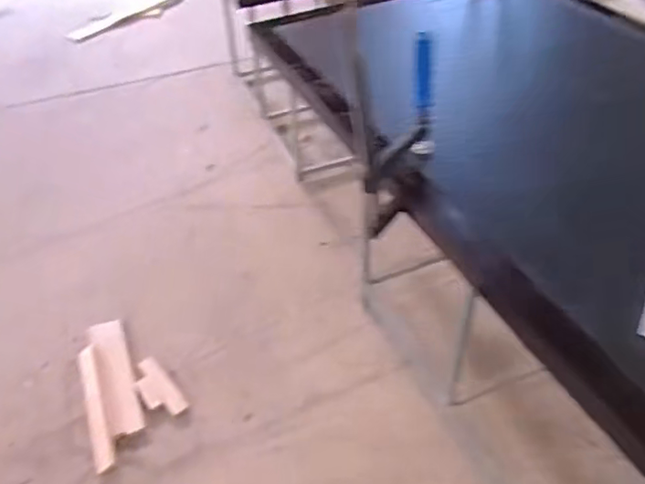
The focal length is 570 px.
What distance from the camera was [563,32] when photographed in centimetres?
136.1

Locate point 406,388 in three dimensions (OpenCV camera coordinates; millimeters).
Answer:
(240, 421, 1643)

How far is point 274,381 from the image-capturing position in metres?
1.741

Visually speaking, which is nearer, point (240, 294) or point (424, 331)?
point (424, 331)

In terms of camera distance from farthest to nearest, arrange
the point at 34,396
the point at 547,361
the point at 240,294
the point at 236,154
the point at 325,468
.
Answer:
1. the point at 236,154
2. the point at 240,294
3. the point at 34,396
4. the point at 325,468
5. the point at 547,361

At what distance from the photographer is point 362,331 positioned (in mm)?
1815

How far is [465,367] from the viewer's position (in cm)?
182.0

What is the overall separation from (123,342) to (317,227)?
77.8 cm

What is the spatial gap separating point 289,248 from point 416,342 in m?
0.626

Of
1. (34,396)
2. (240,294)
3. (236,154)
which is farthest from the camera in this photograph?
(236,154)

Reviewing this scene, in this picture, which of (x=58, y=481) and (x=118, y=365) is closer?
(x=58, y=481)

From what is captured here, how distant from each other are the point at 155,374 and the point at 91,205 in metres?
0.885

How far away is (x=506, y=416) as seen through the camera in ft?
5.106

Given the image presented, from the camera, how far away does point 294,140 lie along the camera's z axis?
244.1 cm

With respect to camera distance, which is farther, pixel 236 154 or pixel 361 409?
pixel 236 154

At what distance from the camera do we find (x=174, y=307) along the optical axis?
2017 mm

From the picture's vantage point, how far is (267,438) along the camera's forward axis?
1.617 meters

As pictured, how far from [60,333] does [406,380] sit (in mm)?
1167

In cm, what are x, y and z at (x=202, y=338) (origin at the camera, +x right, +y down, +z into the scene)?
(-39.8, 31.9, 189.6)

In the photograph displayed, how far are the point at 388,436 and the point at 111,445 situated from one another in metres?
0.773

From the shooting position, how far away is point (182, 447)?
161.2 cm

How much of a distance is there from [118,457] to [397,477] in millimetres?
770

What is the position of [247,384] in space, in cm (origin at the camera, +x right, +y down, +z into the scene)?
(-23.0, 43.3, 174.5)
